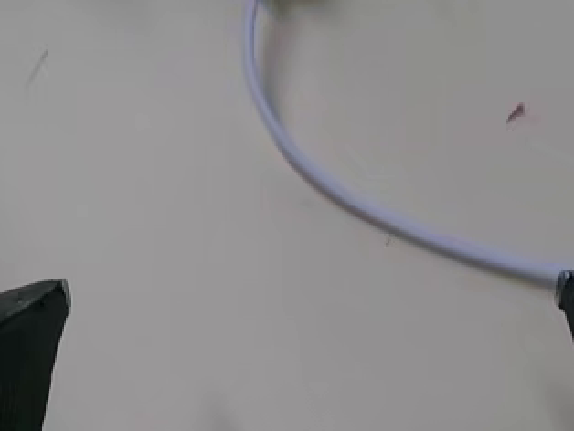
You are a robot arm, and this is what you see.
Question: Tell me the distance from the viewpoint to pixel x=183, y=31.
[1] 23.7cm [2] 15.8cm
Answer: [1]

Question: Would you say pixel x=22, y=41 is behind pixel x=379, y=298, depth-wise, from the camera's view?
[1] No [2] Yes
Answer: [2]

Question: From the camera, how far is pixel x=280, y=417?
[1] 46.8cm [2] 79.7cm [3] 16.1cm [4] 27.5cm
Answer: [3]

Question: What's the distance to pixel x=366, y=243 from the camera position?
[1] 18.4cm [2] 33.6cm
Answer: [1]

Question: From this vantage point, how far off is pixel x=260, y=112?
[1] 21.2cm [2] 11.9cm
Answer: [1]

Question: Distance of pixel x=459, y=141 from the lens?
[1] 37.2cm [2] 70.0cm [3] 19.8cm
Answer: [3]

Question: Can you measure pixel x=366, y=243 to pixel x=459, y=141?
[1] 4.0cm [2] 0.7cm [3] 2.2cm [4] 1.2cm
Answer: [1]

